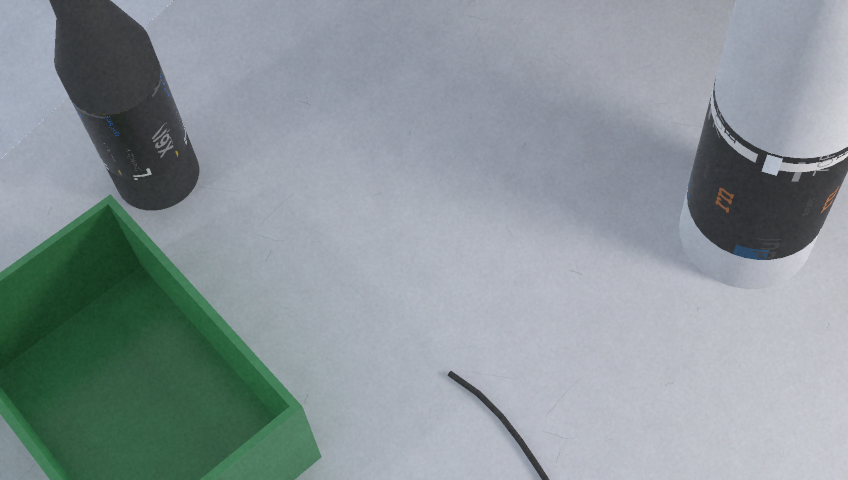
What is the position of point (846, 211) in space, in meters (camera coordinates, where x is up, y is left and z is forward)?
(0.019, -0.286, 0.816)

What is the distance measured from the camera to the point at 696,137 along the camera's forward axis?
852 mm

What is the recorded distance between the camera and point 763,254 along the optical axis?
0.750 m

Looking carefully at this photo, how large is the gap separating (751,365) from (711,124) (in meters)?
0.167

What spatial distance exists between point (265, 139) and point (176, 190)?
77 millimetres

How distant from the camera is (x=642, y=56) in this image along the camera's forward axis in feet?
2.920

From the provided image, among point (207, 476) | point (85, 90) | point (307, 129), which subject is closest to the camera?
point (207, 476)

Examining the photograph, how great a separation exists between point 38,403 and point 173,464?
0.333ft

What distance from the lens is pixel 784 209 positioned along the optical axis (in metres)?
0.703

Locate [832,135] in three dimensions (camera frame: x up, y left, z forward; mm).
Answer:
(55, -217, 639)

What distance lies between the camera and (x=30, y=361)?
2.591 feet

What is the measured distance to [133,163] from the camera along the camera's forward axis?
0.794m

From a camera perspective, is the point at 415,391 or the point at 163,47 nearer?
the point at 415,391

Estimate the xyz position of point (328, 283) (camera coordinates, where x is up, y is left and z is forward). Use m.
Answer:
(-0.029, 0.064, 0.810)

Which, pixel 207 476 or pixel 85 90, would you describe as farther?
pixel 85 90

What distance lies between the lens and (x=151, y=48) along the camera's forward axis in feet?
2.438

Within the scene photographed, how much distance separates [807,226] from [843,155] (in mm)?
74

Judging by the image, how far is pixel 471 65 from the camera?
0.894 meters

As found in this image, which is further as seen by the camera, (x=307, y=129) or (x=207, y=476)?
(x=307, y=129)

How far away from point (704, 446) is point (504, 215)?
0.205 metres

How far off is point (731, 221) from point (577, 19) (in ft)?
0.812

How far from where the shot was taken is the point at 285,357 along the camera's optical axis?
2.574ft

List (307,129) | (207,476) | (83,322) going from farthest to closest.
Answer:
(307,129) → (83,322) → (207,476)
